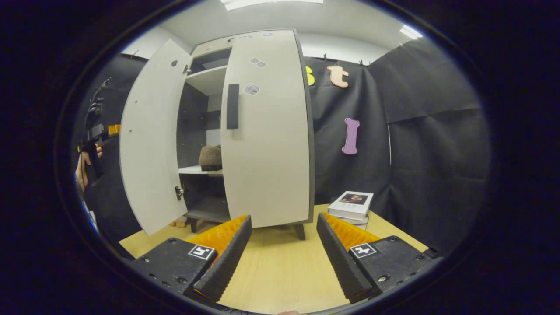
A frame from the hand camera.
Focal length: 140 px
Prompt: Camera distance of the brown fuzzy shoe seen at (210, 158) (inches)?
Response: around 14.9 in

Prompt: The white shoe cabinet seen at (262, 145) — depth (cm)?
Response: around 37.6 cm

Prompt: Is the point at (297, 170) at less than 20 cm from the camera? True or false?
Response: false

